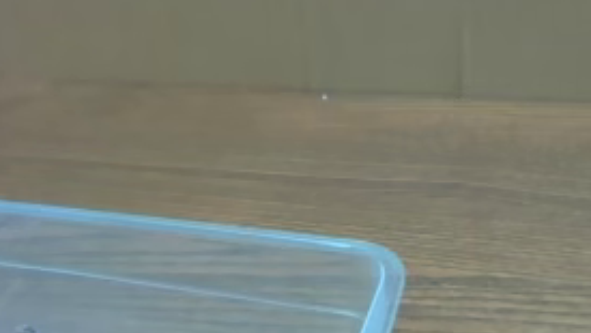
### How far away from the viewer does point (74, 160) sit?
60.6 centimeters

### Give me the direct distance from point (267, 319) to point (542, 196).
24.5 centimeters

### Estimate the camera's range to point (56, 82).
77.9 centimeters

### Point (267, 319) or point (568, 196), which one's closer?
point (267, 319)

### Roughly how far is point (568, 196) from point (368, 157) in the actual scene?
15.6 centimeters

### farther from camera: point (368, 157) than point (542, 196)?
yes

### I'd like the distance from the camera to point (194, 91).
71.7 centimeters

